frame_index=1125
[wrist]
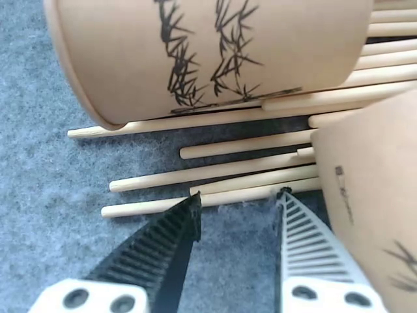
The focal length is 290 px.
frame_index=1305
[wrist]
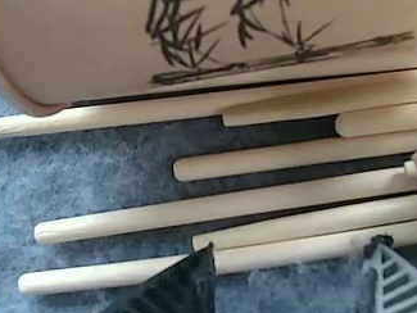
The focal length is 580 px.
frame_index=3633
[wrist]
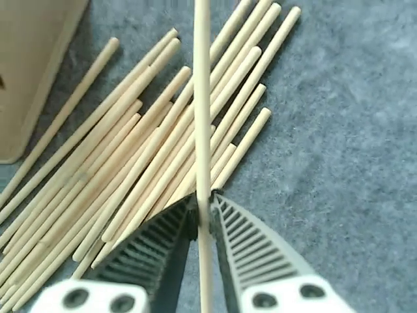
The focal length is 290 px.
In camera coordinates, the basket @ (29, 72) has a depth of eighteen centimetres.
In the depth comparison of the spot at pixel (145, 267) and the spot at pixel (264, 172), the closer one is the spot at pixel (145, 267).
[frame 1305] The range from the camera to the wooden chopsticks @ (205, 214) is fourteen centimetres.
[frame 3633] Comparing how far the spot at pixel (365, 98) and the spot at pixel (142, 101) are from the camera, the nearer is the spot at pixel (365, 98).
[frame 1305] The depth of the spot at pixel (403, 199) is thirteen centimetres.
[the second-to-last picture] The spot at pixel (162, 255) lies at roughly fourteen centimetres from the camera.
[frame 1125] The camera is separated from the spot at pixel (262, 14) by eight centimetres.
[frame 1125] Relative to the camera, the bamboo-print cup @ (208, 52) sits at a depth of nine centimetres.
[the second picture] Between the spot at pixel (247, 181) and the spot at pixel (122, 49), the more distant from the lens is the spot at pixel (247, 181).
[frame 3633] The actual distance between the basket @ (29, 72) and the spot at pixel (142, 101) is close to seven centimetres.
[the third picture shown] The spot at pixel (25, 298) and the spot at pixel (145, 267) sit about seventeen centimetres from each other.
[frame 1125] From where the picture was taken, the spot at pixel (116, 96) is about nine centimetres away.
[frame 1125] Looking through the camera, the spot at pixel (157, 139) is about fifteen centimetres away.
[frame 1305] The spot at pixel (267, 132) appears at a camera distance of fourteen centimetres.
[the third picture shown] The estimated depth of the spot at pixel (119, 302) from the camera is seven centimetres.
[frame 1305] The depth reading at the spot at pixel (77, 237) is fourteen centimetres.
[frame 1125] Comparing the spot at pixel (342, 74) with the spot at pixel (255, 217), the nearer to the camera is the spot at pixel (342, 74).
